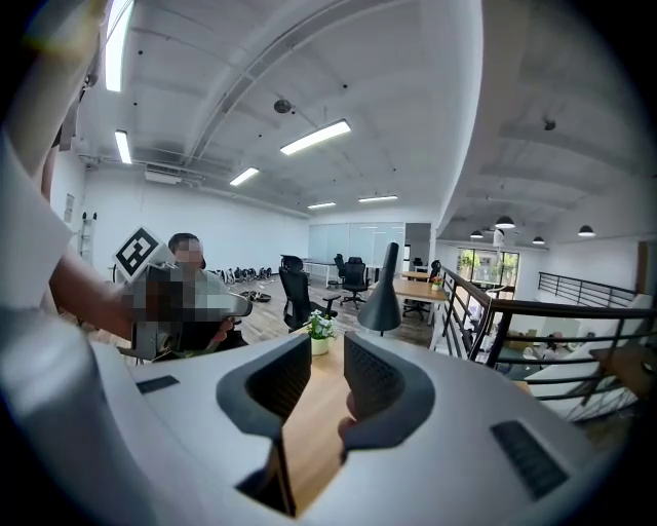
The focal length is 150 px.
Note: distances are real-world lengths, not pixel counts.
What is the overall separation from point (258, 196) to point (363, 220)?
12.525 feet

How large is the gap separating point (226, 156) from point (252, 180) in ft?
4.40

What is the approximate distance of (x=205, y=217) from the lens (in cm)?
374.9

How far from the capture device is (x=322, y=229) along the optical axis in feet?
20.58

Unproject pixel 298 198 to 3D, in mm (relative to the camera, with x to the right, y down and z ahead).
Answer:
(-1332, -2544, 6167)

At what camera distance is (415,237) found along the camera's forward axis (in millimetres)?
4980

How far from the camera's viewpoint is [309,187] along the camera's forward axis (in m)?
5.47

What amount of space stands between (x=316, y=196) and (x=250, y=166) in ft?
12.21

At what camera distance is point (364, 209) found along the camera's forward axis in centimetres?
548.4

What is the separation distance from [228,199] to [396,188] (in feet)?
18.46

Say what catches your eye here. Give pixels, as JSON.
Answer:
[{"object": "strawberry", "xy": [348, 410]}]

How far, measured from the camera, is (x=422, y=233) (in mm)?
4747

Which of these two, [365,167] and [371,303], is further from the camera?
[365,167]

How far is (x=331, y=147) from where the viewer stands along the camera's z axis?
3.10 meters

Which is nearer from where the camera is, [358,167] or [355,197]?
[358,167]

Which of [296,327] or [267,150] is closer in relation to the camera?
[296,327]

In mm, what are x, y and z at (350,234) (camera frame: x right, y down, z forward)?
(784, -934, 5778)

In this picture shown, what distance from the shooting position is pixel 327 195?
6.04 m
